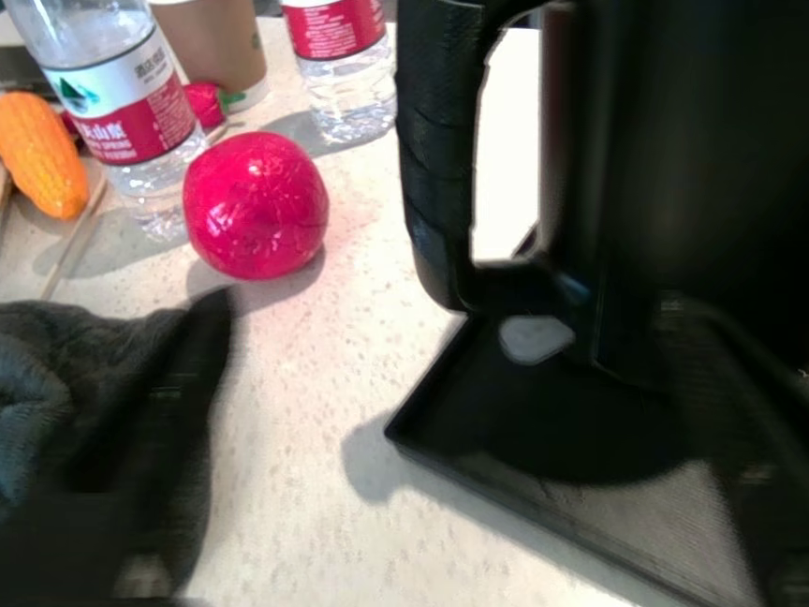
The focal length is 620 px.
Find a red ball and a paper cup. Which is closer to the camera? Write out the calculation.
Red ball: pixel (255, 202), depth ≈ 31.7 cm
Paper cup: pixel (212, 42), depth ≈ 46.9 cm
Compare the depths: 31.7 < 46.9
Closer to the camera: red ball
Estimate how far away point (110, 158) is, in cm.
35.6
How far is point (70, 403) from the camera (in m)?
0.310
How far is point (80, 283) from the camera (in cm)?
40.0
